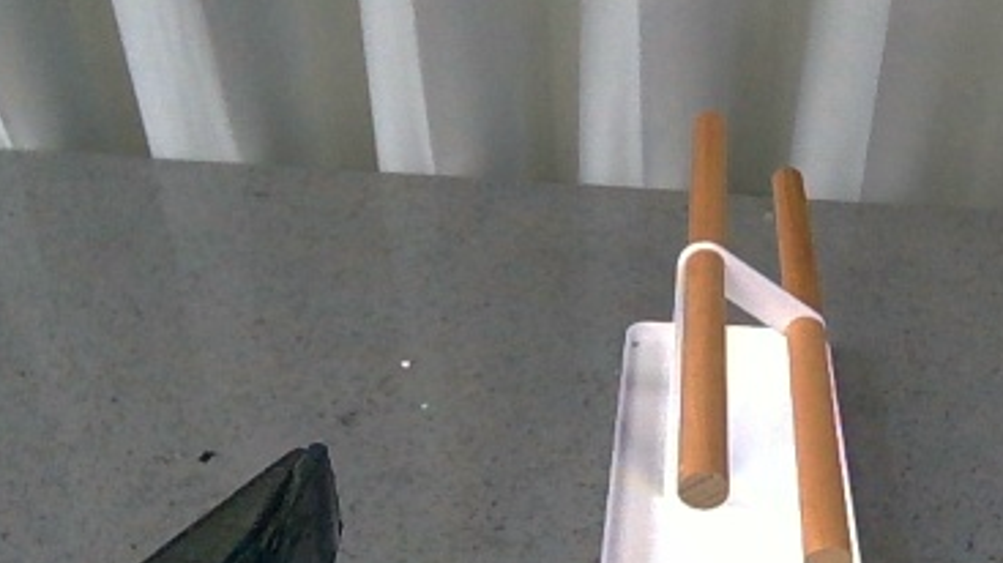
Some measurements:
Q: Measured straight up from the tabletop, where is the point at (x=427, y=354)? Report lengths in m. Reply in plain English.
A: The point at (x=427, y=354) is 0.000 meters above the tabletop.
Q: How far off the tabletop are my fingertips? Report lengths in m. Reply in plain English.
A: The tool tip's height over the tabletop is 0.279 meters.
